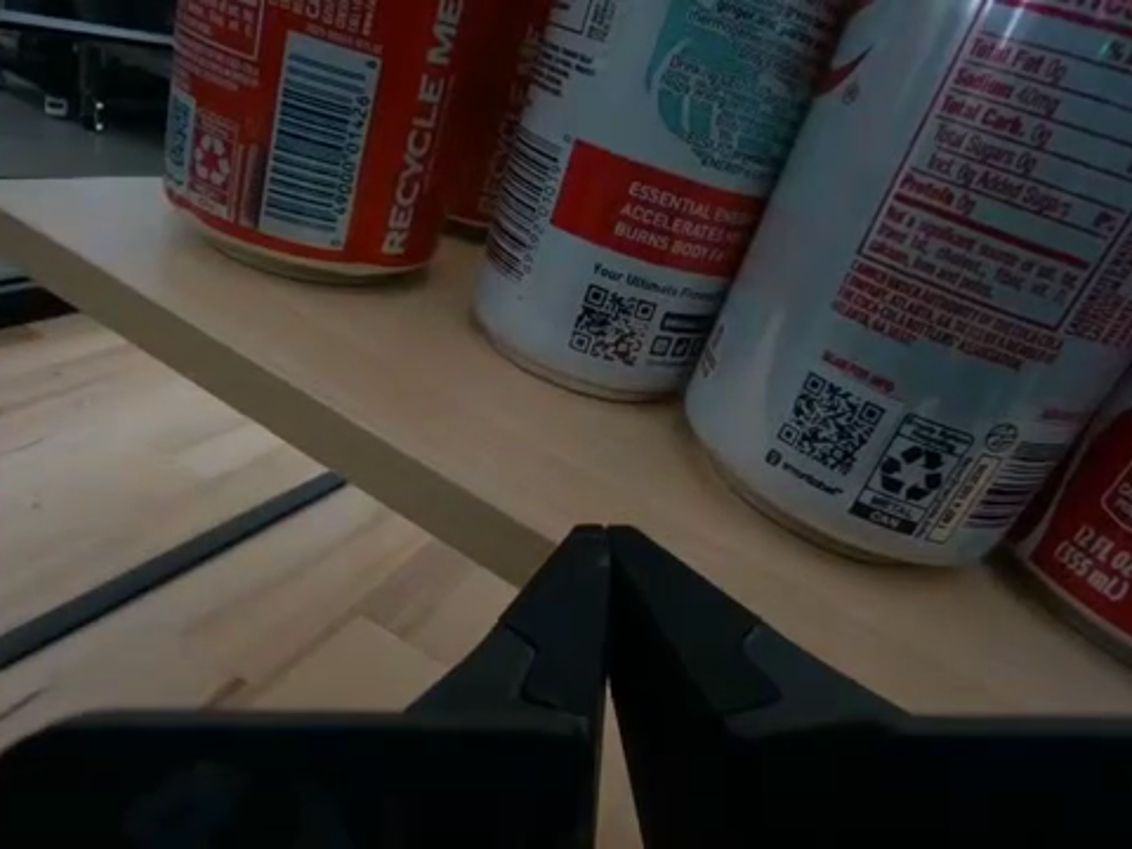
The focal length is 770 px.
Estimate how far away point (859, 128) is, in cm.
11.4
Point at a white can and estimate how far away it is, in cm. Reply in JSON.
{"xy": [1041, 145], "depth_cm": 10.2}
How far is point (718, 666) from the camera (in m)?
0.066
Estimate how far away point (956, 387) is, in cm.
11.7
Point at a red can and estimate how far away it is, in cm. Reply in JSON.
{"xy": [312, 79], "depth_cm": 14.4}
